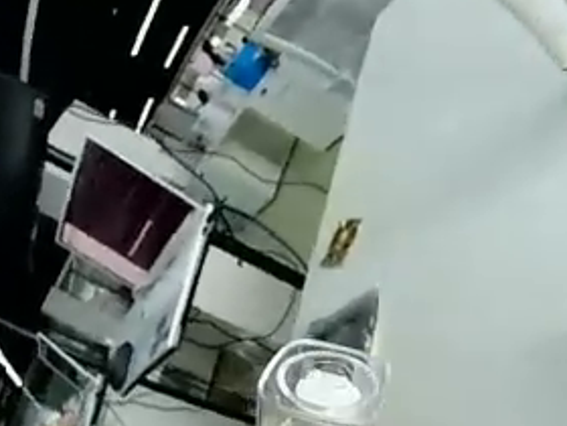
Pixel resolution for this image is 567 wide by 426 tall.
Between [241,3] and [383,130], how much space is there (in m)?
5.46

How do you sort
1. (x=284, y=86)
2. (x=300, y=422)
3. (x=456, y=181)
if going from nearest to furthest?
(x=300, y=422) < (x=456, y=181) < (x=284, y=86)

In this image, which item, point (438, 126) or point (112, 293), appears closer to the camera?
point (438, 126)

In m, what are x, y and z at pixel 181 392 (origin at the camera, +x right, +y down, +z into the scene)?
(-0.374, 0.628, 1.403)

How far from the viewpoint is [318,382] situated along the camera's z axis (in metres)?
0.08

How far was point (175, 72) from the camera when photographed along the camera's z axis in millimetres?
5454

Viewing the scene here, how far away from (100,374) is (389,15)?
1.29 meters

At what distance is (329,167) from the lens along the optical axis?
119.04 inches

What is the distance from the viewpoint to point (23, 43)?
283.0 cm

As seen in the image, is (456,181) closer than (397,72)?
Yes

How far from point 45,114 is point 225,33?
17.552 ft

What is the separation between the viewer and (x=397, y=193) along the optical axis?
45.8cm

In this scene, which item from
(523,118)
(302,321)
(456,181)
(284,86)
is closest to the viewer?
(523,118)

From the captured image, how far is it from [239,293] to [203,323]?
0.747 ft

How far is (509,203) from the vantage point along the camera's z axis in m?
0.30

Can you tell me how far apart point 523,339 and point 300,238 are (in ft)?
8.46

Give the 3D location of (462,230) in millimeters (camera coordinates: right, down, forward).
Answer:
(146, 11, 330)

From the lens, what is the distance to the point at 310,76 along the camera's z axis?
2.67 m

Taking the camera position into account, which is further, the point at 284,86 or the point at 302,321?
the point at 284,86

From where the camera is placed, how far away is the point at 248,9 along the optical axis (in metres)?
5.27

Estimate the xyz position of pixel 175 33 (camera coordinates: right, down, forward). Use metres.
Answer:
(-1.431, -2.417, 5.221)

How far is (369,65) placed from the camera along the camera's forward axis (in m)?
0.82

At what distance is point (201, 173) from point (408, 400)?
368.5 centimetres
